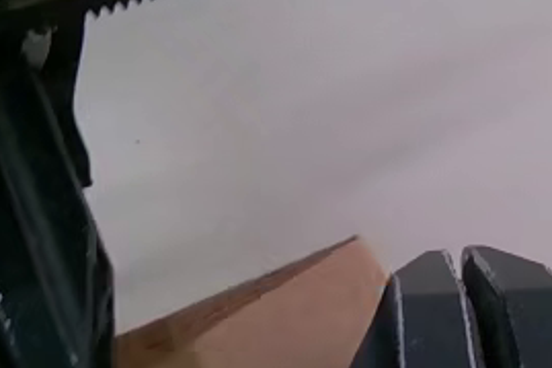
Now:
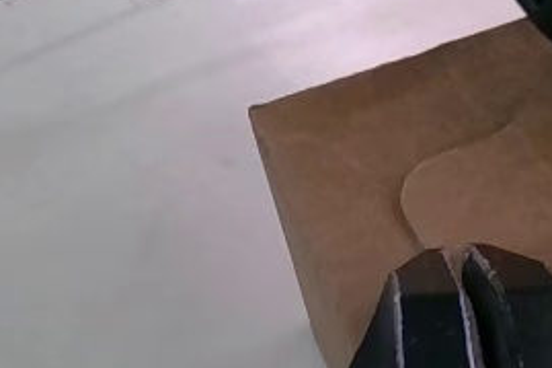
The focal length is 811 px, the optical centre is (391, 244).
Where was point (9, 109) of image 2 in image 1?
out of view
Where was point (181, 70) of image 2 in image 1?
hidden
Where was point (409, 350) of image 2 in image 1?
on the gripper
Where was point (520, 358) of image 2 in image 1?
on the gripper
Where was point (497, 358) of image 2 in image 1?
on the gripper
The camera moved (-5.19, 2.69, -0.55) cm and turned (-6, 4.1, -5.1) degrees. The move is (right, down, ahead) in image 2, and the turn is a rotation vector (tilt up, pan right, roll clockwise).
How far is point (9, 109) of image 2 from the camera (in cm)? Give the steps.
In image 1: out of view, so can't triangulate
Depth by eye ≈ 21.3 cm
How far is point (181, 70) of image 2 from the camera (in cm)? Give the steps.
In image 1: hidden, so can't triangulate
Depth by eye ≈ 21.9 cm
